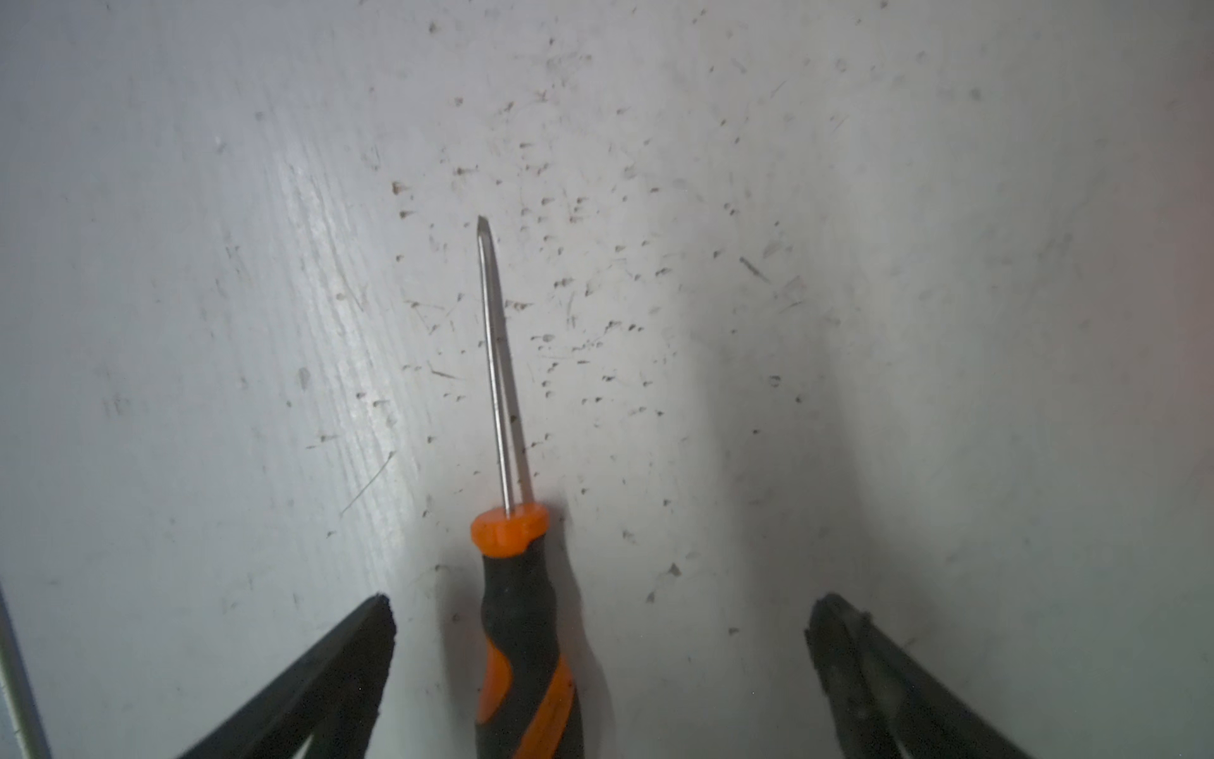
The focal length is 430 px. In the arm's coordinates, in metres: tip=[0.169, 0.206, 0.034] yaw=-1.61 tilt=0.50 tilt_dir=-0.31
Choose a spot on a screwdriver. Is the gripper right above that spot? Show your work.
Screwdriver: pixel (528, 713)
Spot straight below the gripper: (586, 563)
Gap right in the image ~ -0.016 m
Gap up in the image ~ -0.024 m
Image right, in the arm's axes = (cos(yaw), sin(yaw)) = (cos(-1.61), sin(-1.61)) = (-0.039, -0.999)
Image up, in the arm's axes = (-sin(yaw), cos(yaw)) = (0.999, -0.039)
Move = gap right * image right + gap up * image up = -0.016 * (-0.039, -0.999) + (-0.024) * (0.999, -0.039) = (-0.023, 0.017) m
Goal = tip + move = (0.169, 0.206) + (-0.023, 0.017) = (0.146, 0.223) m
Distance to move = sqrt((-0.023)**2 + 0.017**2) = 0.029 m
Lined up (within 0.02 m)? 0.029 >= 0.02, so no
